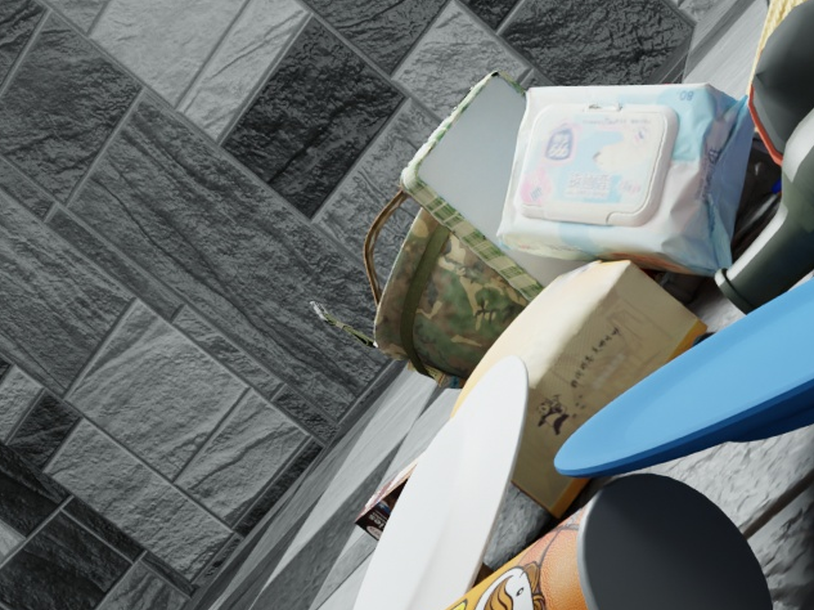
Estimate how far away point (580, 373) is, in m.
0.724
